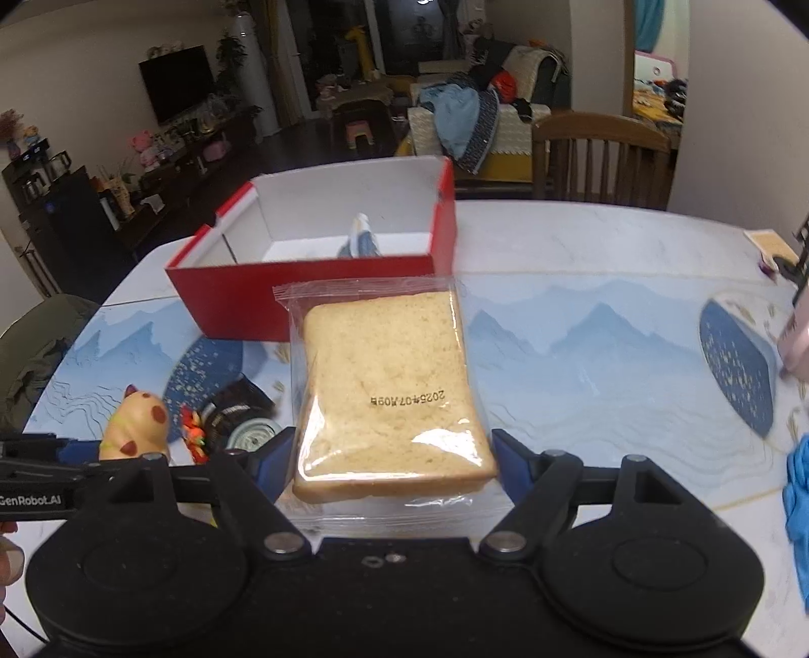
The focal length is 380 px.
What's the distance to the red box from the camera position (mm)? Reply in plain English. Looking through the camera, the red box is about 519 millimetres away.
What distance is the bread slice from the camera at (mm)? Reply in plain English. Measured from the camera, the bread slice is 132 millimetres away.
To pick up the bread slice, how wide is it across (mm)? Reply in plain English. The bread slice has a width of 62 millimetres.
